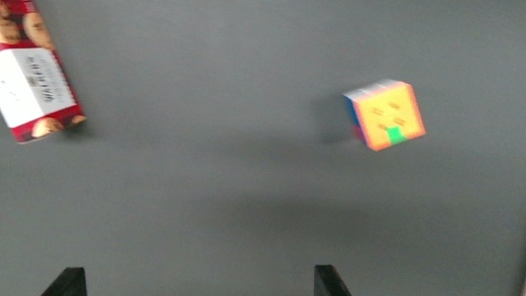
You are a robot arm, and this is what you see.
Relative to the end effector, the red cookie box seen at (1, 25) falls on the left.
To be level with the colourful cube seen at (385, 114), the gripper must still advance 24.7 cm.
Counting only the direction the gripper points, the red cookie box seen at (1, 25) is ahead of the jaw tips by 22.3 cm.
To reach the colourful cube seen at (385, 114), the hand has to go right.
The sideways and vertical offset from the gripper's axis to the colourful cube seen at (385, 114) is 17.7 cm to the right and 4.0 cm up.
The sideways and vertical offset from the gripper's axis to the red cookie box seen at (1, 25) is 19.5 cm to the left and 12.5 cm up.
